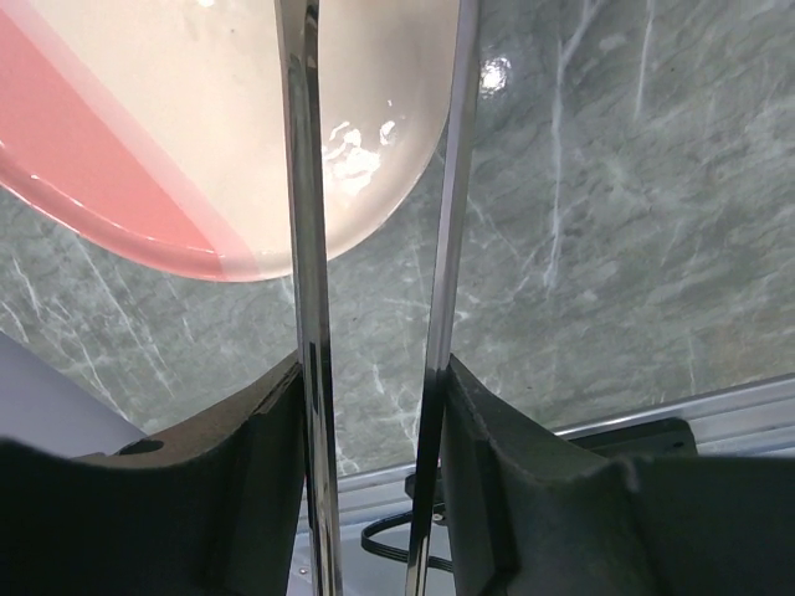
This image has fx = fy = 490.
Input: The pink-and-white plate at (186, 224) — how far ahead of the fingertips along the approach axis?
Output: Roughly 0.09 m ahead of the tips.
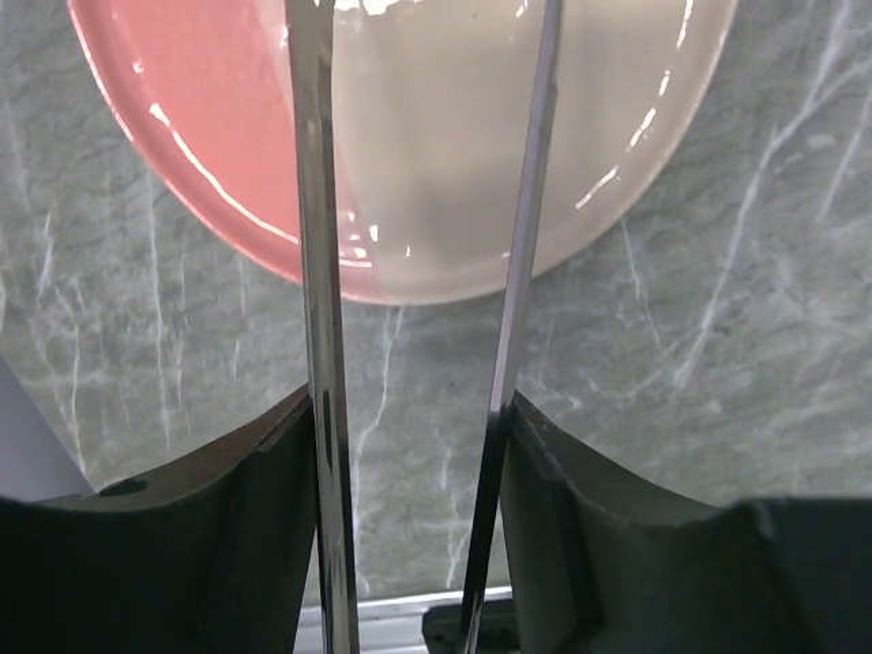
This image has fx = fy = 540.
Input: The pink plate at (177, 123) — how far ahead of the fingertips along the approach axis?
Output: Roughly 0.09 m ahead of the tips.
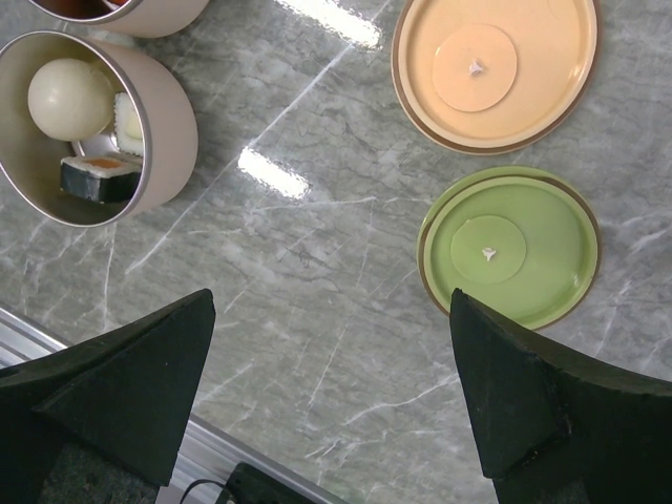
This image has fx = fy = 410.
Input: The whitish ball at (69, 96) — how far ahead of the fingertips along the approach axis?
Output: Roughly 0.16 m ahead of the tips.
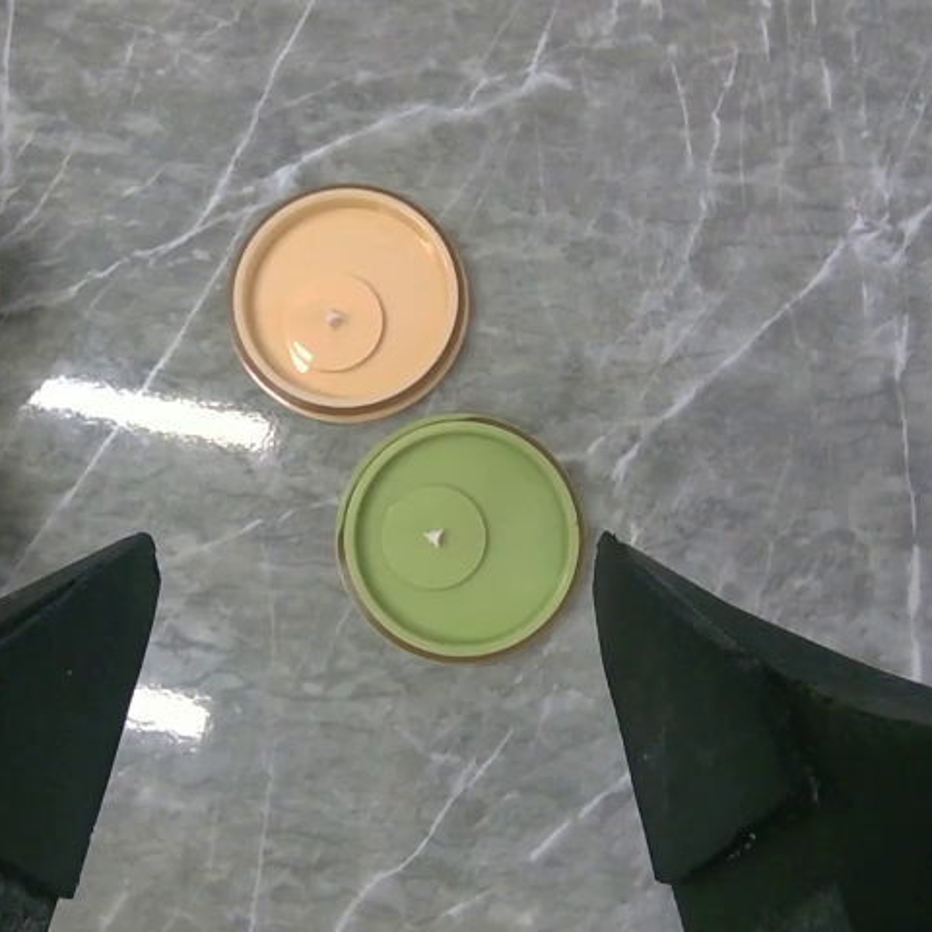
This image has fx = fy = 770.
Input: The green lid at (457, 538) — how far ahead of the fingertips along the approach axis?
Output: Roughly 0.11 m ahead of the tips.
